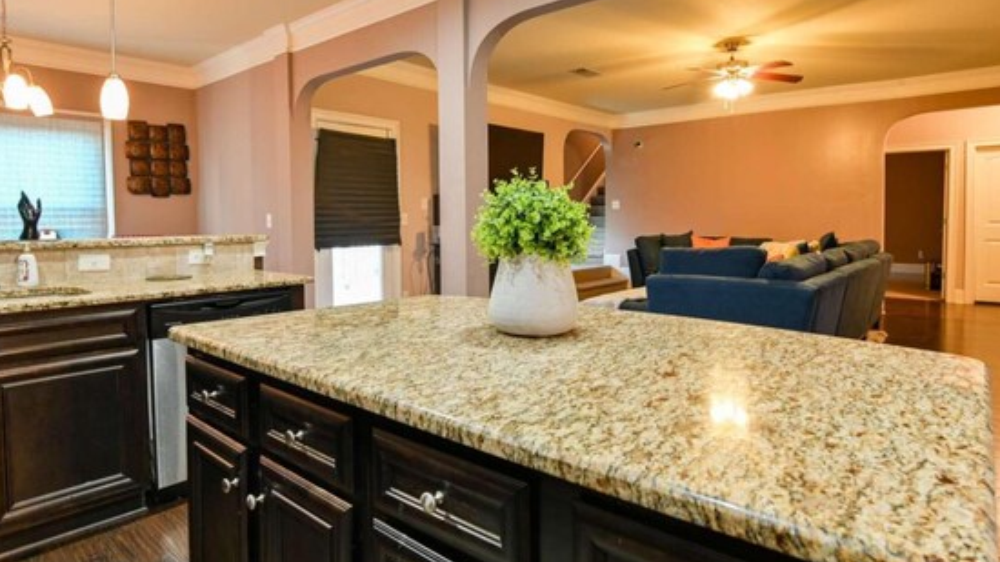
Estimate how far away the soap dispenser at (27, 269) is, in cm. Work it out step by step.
Opposite edges: (28, 244), (27, 288)
Physical size ≈ 19.6 cm
Size in the image = √((28 − 27)² + (288 − 244)²) = 44 px
Focal length ≈ 570 px
Depth = focal length × physical size ÷ size in the image = 570 × 19.6 ÷ 44 = 253.9 cm
